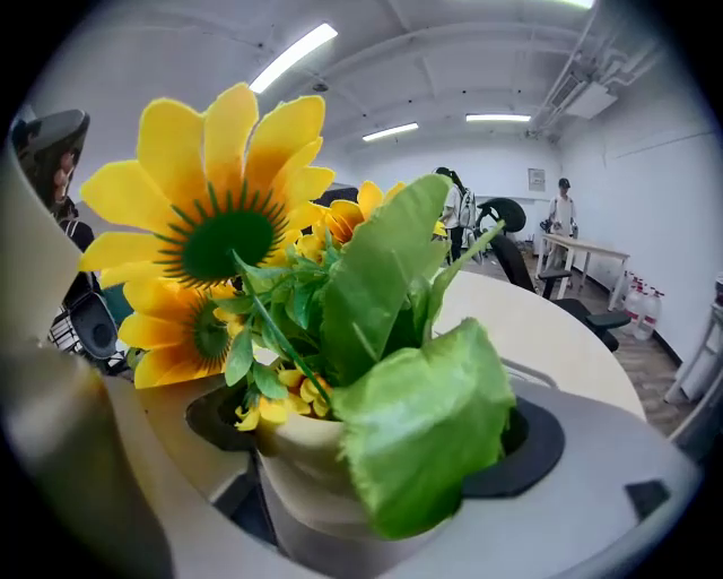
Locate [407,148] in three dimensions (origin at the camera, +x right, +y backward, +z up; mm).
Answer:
(1276, -4070, 4069)

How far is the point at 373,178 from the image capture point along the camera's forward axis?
4.943m

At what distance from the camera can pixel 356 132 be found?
3.562m

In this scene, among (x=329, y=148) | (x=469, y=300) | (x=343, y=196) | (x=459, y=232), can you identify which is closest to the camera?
(x=469, y=300)

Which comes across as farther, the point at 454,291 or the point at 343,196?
the point at 343,196

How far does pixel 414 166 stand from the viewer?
4.230 m

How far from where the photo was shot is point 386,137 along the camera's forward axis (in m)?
4.092

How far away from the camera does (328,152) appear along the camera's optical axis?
397.8 cm

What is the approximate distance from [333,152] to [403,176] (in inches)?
86.52

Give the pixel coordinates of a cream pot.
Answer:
(311, 481)

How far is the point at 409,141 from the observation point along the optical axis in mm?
3941

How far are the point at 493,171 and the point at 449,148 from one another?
1.317 metres

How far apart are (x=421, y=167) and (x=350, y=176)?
7.313 feet

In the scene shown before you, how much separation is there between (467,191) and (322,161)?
3.942 meters

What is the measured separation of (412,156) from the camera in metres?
4.109

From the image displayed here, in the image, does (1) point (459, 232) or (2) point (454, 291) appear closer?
(2) point (454, 291)

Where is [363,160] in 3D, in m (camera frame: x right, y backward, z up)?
(-0.010, -4.791, 4.183)

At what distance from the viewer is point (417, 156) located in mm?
4052
